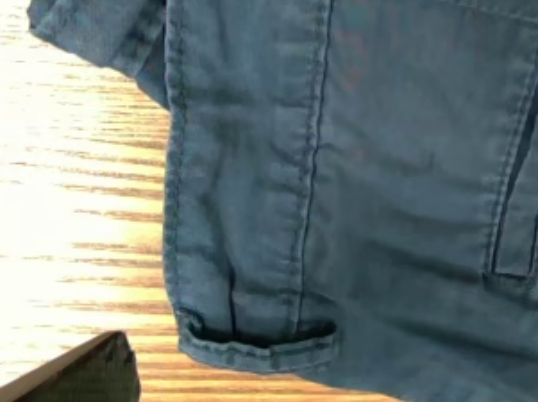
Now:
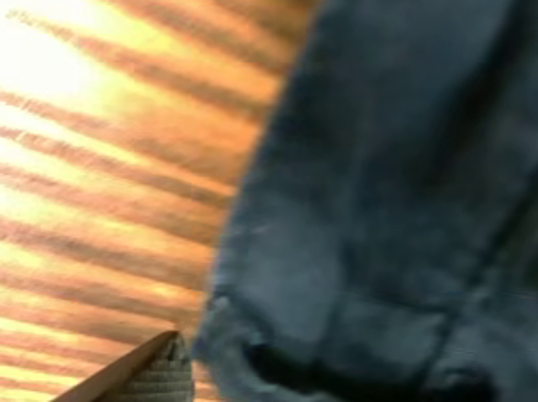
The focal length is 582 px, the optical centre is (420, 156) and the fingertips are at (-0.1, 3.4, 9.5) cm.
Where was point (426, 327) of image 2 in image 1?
[279, 301]
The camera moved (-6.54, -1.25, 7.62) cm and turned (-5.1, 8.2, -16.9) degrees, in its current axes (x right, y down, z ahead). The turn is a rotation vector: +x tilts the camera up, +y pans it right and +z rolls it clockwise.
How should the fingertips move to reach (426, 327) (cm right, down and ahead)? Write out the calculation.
Same point in image 1: (279, 301)
Lens distortion: small
Corrected for the turn = (279, 301) rotated by (5.1, -8.2, 16.9) degrees = (161, 193)
Parallax in x = 161 - 426 = -265 px
Pixels from centre = 161 - 420 = -259 px
Depth = (focal length · move right - pixels from centre · move ahead) / parallax = (582 · (-6.54) - (-259) · 7.62) / (-265) = (-3806.28 - (-1973.58)) / (-265) = -1832.7 / (-265) = 6.9 cm
Right of the camera = (x - centre x) · depth / focal length = (426 - 420) · 6.9 / 582 = 0.1 cm
Down from the camera = (y - centre y) · depth / focal length = (327 - 156) · 6.9 / 582 = 2.0 cm
Offset = (right, down, depth) - fingertips = (0.1, 2.0, 6.9) - (-0.1, 3.4, 9.5) = (0.2, -1.4, -2.6) cm
Is that point where the fingertips would close? no
